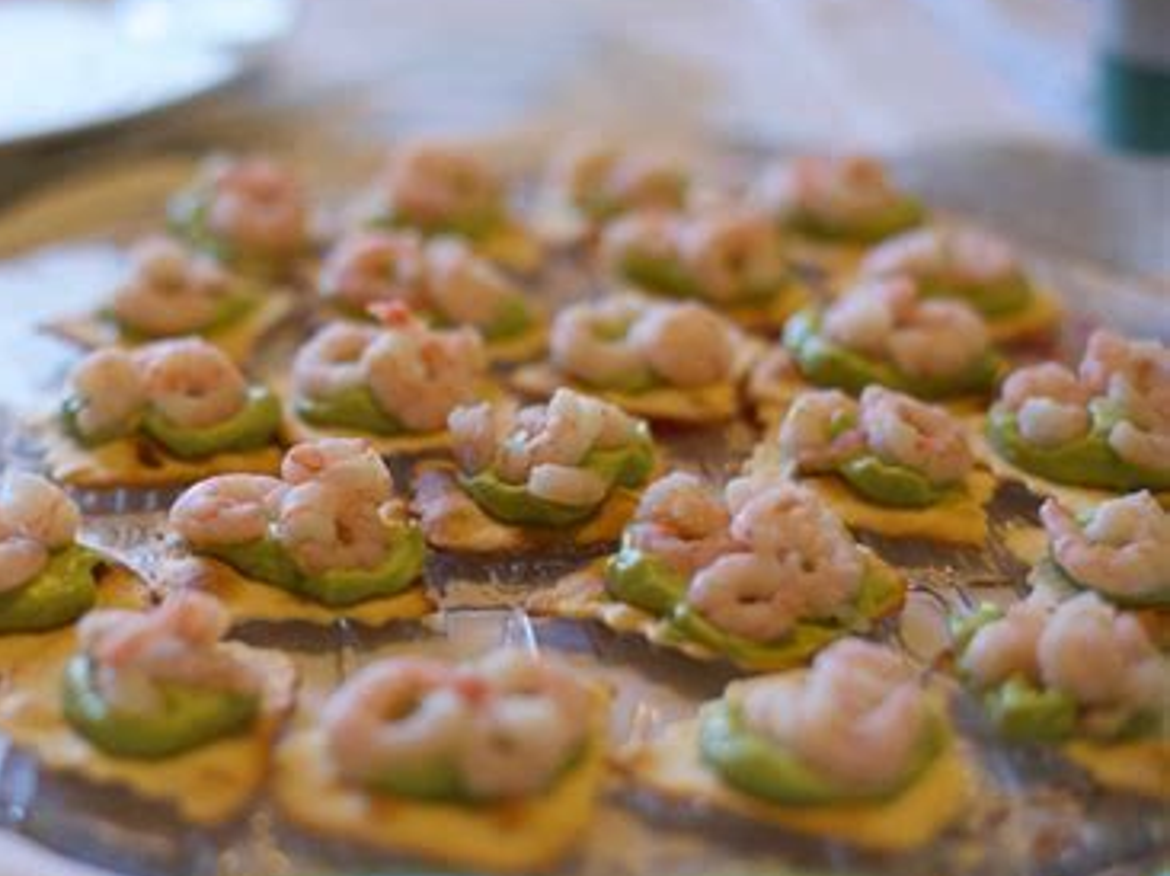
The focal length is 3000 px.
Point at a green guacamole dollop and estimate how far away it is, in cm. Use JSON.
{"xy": [701, 631], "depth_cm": 47.2}
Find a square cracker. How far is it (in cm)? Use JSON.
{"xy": [656, 631], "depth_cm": 47.8}
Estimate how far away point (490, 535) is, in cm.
50.7
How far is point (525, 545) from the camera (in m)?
0.506
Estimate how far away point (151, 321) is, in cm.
57.9
